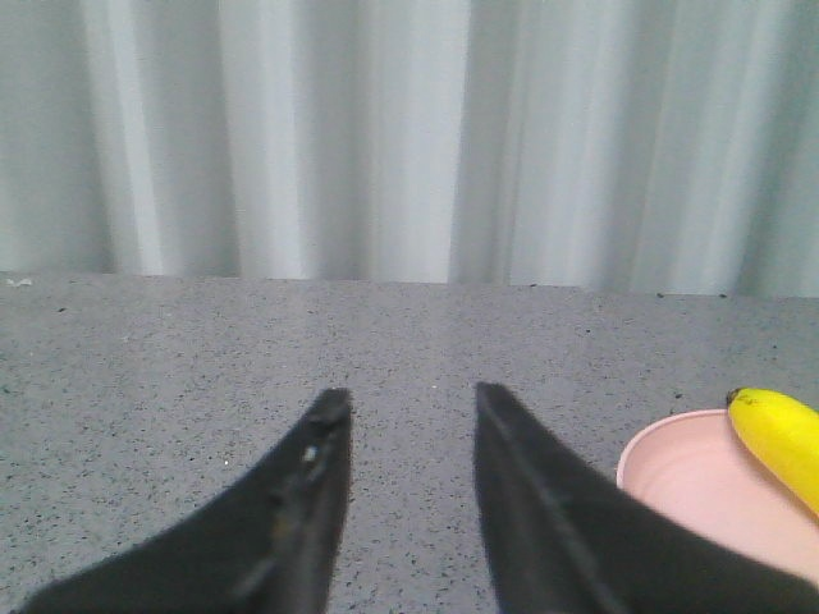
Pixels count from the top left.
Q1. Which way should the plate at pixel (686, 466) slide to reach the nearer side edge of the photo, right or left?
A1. Right.

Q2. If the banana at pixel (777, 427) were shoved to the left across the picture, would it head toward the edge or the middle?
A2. The middle.

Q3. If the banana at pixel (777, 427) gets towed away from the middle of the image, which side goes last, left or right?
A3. Left.

